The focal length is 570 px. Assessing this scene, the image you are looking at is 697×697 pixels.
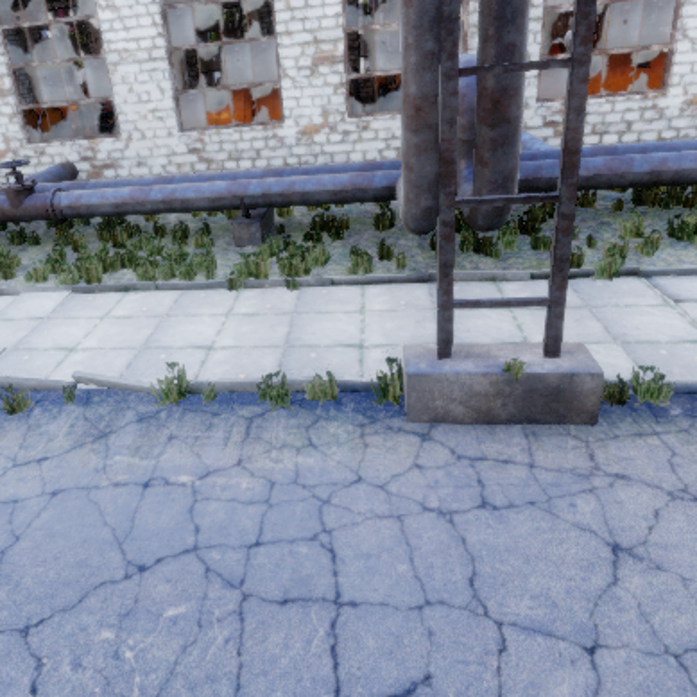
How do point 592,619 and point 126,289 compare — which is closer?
point 592,619

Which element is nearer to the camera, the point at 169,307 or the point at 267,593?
the point at 267,593

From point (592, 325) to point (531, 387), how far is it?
2494 millimetres

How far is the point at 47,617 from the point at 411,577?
2.63m

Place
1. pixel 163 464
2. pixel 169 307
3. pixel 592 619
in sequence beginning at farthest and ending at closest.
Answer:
pixel 169 307
pixel 163 464
pixel 592 619

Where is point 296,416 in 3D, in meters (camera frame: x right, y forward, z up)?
(-0.59, 6.18, -0.69)

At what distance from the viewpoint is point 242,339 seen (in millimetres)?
7732

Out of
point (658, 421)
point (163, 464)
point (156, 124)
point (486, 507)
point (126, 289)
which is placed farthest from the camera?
point (156, 124)

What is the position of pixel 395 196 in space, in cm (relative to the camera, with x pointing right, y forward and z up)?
(82, 1065, 288)

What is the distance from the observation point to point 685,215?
1046cm

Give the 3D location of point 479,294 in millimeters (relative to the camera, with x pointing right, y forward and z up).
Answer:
(1858, 8704, 834)

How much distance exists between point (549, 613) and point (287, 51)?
13.1 m

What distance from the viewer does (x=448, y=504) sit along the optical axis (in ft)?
16.7

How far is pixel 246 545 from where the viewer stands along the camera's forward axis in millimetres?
4692

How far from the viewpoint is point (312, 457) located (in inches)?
220

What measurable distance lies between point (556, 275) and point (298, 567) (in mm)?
3373

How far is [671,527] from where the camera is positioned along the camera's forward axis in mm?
4870

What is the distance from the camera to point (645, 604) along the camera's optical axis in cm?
430

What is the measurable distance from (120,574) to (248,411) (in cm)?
222

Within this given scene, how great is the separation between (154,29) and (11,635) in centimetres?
1372

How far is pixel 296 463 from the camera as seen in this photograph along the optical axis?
5536 millimetres

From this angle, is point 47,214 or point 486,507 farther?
point 47,214

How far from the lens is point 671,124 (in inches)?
556
